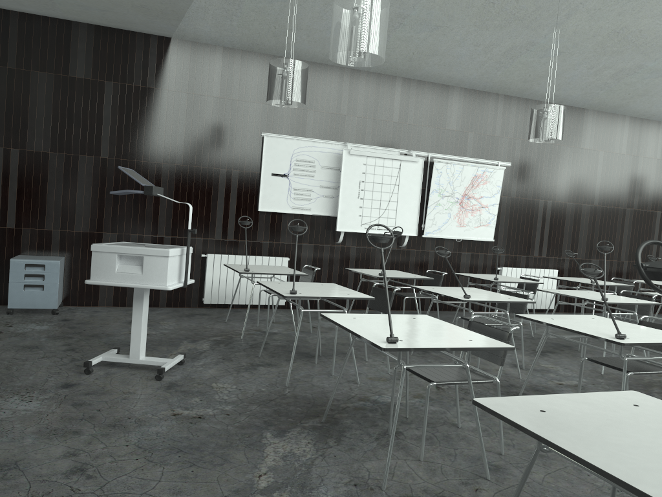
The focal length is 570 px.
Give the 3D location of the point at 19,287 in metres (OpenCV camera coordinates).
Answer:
(-3.25, 0.41, 5.97)

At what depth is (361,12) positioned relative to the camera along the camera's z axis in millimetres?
3557

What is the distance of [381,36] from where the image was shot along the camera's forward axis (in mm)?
3623

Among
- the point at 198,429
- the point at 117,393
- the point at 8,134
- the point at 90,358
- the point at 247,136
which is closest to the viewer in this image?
the point at 198,429

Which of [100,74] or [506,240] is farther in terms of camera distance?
[506,240]

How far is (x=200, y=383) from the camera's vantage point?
13.2 feet

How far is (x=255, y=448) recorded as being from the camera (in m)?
2.97

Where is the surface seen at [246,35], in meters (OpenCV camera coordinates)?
(-1.02, -2.57, 6.91)

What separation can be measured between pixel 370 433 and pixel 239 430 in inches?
29.4

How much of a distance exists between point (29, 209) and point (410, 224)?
4706mm

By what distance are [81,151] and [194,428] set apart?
4.54m

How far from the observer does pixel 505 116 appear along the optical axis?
337 inches

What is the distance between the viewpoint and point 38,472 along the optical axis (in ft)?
8.34

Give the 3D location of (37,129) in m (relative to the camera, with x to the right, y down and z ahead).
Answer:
(-3.30, -1.34, 6.43)

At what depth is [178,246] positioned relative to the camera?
4318 millimetres

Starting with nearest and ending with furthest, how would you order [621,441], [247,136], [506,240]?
[621,441]
[247,136]
[506,240]

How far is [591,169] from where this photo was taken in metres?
9.16

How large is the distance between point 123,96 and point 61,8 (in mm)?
1177

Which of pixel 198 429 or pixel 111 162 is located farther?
pixel 111 162

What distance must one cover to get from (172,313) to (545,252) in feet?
18.8

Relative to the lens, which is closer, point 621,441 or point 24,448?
point 621,441

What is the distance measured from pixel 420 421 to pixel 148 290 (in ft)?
7.10

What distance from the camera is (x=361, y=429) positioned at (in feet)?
11.0
